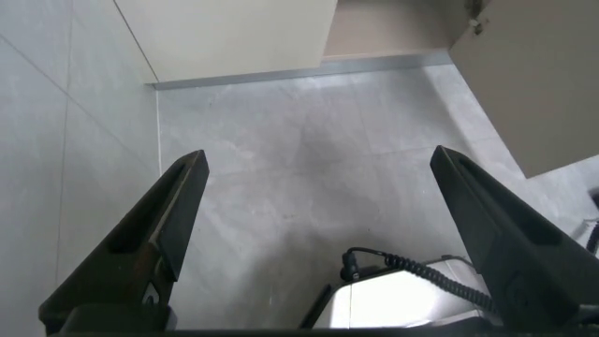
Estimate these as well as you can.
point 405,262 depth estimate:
499mm.
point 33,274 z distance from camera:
292mm.
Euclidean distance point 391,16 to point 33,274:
898mm.
